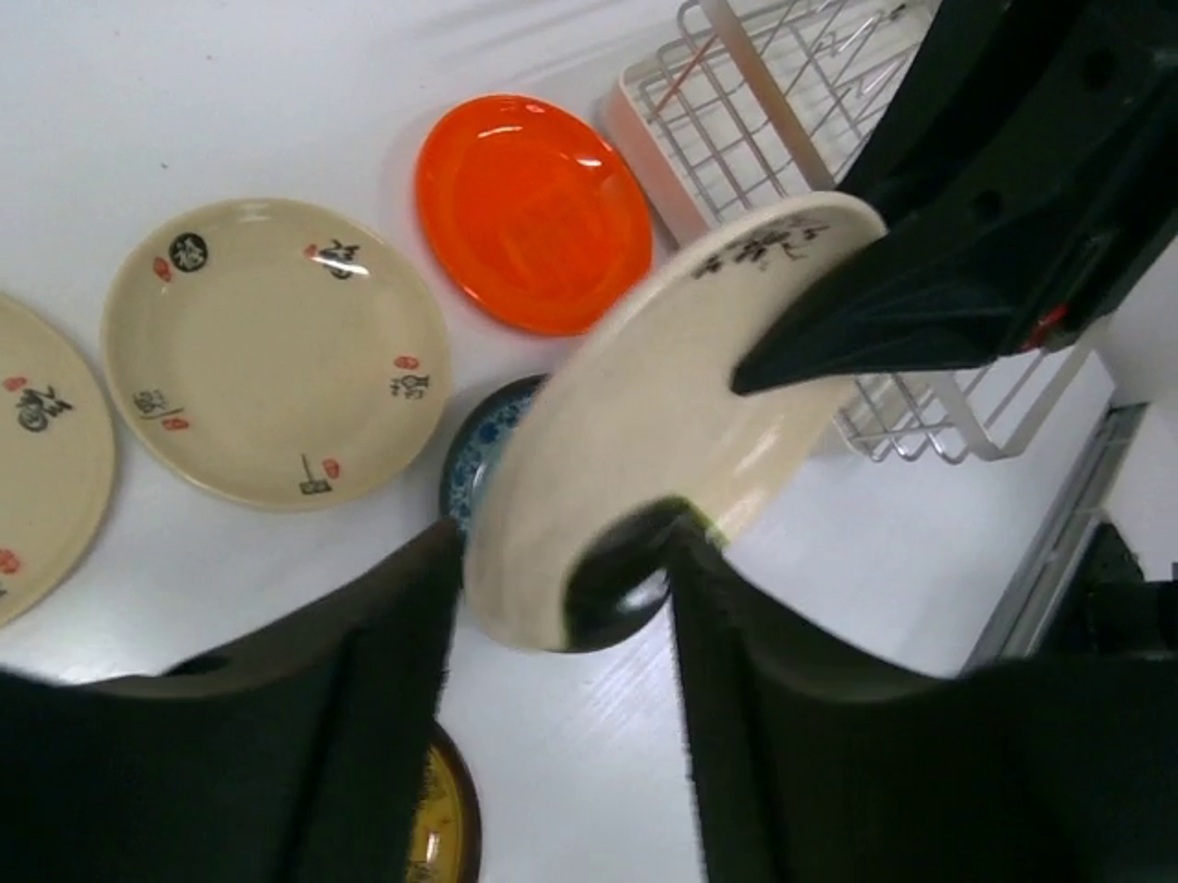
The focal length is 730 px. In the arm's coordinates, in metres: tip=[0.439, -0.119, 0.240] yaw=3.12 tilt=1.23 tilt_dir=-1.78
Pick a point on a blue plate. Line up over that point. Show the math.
Blue plate: at (481, 442)
Spot straight below the gripper: (532, 539)
Offset right in the picture ≈ 0.053 m (measured in the arm's xy plane; from this camera angle, the point appears left of the landing spot)
Offset up in the picture ≈ 0.086 m
Picture right, in the arm's axes = (cos(yaw), sin(yaw)) = (cos(3.12), sin(3.12)) = (-1.000, 0.022)
Picture up, in the arm's axes = (-sin(yaw), cos(yaw)) = (-0.022, -1.000)
Move = offset right × picture right + offset up × picture up = 0.053 × (-1.000, 0.022) + 0.086 × (-0.022, -1.000) = (-0.055, -0.085) m
Goal = tip + move = (0.439, -0.119) + (-0.055, -0.085) = (0.384, -0.204) m
Length of the move = √((-0.055)² + (-0.085)²) = 0.101 m
Lined up before the move (within 0.02 m)? 0.101 ≥ 0.02, so no
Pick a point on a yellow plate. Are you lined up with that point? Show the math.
Yellow plate: at (448, 832)
Spot straight below the gripper: (532, 539)
Offset right in the picture ≈ 0.048 m (measured in the arm's xy plane; from this camera angle, the point appears left of the landing spot)
Offset up in the picture ≈ -0.100 m
Picture right, in the arm's axes = (cos(yaw), sin(yaw)) = (cos(3.12), sin(3.12)) = (-1.000, 0.022)
Picture up, in the arm's axes = (-sin(yaw), cos(yaw)) = (-0.022, -1.000)
Move = offset right × picture right + offset up × picture up = 0.048 × (-1.000, 0.022) + (-0.100) × (-0.022, -1.000) = (-0.046, 0.101) m
Goal = tip + move = (0.439, -0.119) + (-0.046, 0.101) = (0.393, -0.018) m
Length of the move = √((-0.046)² + 0.101²) = 0.111 m
Lined up (within 0.02 m)? 0.111 ≥ 0.02, so no
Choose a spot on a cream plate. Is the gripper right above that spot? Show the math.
Cream plate: at (639, 424)
Spot straight below the gripper: (532, 539)
Offset right in the picture ≈ 0.022 m
Offset up in the picture ≈ 0.027 m
Picture right, in the arm's axes = (cos(yaw), sin(yaw)) = (cos(3.12), sin(3.12)) = (-1.000, 0.022)
Picture up, in the arm's axes = (-sin(yaw), cos(yaw)) = (-0.022, -1.000)
Move = offset right × picture right + offset up × picture up = 0.022 × (-1.000, 0.022) + 0.027 × (-0.022, -1.000) = (-0.023, -0.027) m
Goal = tip + move = (0.439, -0.119) + (-0.023, -0.027) = (0.416, -0.146) m
Length of the move = √((-0.023)² + (-0.027)²) = 0.035 m
Lined up (within 0.02 m)? 0.035 ≥ 0.02, so no
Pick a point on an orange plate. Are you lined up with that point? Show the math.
Orange plate: at (529, 203)
Spot straight below the gripper: (532, 539)
Offset right in the picture ≈ 0.073 m
Offset up in the picture ≈ 0.237 m
Picture right, in the arm's axes = (cos(yaw), sin(yaw)) = (cos(3.12), sin(3.12)) = (-1.000, 0.022)
Picture up, in the arm's axes = (-sin(yaw), cos(yaw)) = (-0.022, -1.000)
Move = offset right × picture right + offset up × picture up = 0.073 × (-1.000, 0.022) + 0.237 × (-0.022, -1.000) = (-0.078, -0.235) m
Goal = tip + move = (0.439, -0.119) + (-0.078, -0.235) = (0.361, -0.354) m
Length of the move = √((-0.078)² + (-0.235)²) = 0.248 m
Lined up (within 0.02 m)? 0.248 ≥ 0.02, so no
